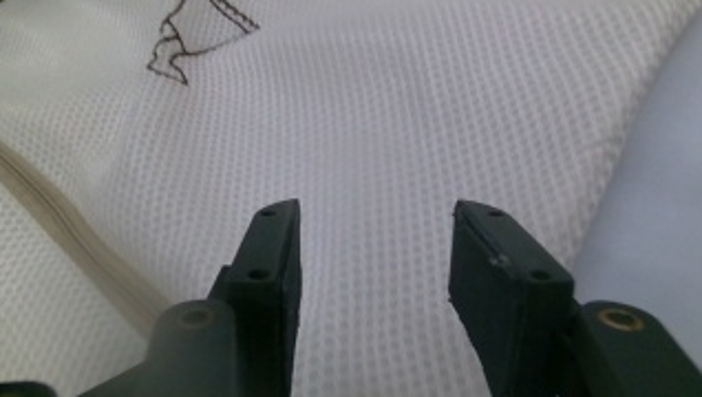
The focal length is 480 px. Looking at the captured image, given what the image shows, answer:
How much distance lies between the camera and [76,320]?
16.6cm

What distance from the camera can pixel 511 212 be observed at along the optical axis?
0.154 m

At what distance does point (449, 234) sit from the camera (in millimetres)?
151

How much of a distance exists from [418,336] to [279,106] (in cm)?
11.5

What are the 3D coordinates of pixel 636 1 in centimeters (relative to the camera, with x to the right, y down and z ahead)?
(11.4, -7.9, 19.6)

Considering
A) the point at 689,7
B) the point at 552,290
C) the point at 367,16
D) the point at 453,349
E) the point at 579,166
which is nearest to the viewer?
the point at 552,290

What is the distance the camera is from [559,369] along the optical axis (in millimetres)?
74

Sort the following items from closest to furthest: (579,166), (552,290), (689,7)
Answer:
1. (552,290)
2. (579,166)
3. (689,7)

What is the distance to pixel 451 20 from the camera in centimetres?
21.3

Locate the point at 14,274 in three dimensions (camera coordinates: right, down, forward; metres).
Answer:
(-0.132, 0.030, 0.182)

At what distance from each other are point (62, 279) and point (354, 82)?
139 millimetres

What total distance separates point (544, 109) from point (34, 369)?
0.201 meters

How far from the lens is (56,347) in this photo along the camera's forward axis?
0.162m

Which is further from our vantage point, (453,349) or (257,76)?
(257,76)

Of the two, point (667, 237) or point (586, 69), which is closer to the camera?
point (667, 237)

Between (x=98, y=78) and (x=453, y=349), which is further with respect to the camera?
(x=98, y=78)

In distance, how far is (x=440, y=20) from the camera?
0.215m

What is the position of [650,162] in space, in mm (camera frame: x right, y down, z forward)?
(99, -12, 162)

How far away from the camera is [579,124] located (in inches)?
6.61

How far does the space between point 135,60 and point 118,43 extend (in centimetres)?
2.8

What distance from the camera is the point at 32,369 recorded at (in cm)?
15.9

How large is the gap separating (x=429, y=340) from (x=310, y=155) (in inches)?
3.37
